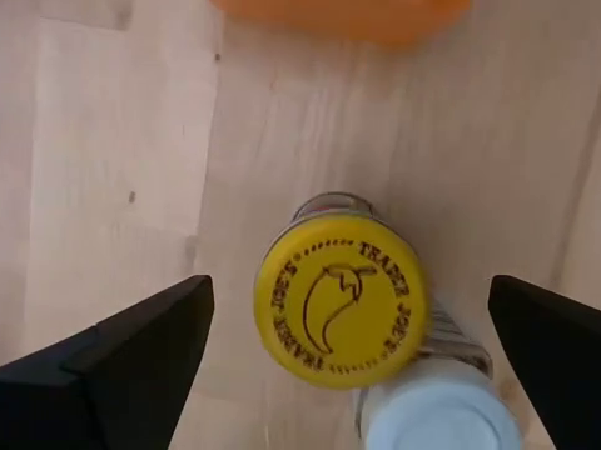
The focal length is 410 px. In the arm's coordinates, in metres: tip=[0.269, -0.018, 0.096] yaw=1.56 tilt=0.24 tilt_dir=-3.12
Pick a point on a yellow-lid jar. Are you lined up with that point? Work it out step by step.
Yellow-lid jar: at (339, 311)
Going straight down, the gripper lands at: (350, 299)
Gap right in the image ≈ -0.003 m
Gap up in the image ≈ -0.002 m
Image right, in the arm's axes = (cos(yaw), sin(yaw)) = (cos(1.56), sin(1.56)) = (0.011, 1.000)
Image up, in the arm's axes = (-sin(yaw), cos(yaw)) = (-1.000, 0.011)
Move = gap right · image right + gap up · image up = -0.003 · (0.011, 1.000) + (-0.002) · (-1.000, 0.011) = (0.002, -0.003) m
Target = tip + move = (0.269, -0.018) + (0.002, -0.003) = (0.271, -0.021) m
Distance to move = √(0.002² + (-0.003)²) = 0.004 m
Lined up (within 0.02 m)? 0.004 < 0.02, so yes
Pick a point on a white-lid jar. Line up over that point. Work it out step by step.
White-lid jar: at (441, 406)
Going straight down, the gripper lands at: (350, 299)
Gap right in the image ≈ 0.025 m
Gap up in the image ≈ -0.030 m
Image right, in the arm's axes = (cos(yaw), sin(yaw)) = (cos(1.56), sin(1.56)) = (0.011, 1.000)
Image up, in the arm's axes = (-sin(yaw), cos(yaw)) = (-1.000, 0.011)
Move = gap right · image right + gap up · image up = 0.025 · (0.011, 1.000) + (-0.030) · (-1.000, 0.011) = (0.030, 0.025) m
Target = tip + move = (0.269, -0.018) + (0.030, 0.025) = (0.299, 0.007) m
Distance to move = √(0.030² + 0.025²) = 0.039 m
Lined up before moving (within 0.02 m)? 0.039 ≥ 0.02, so no
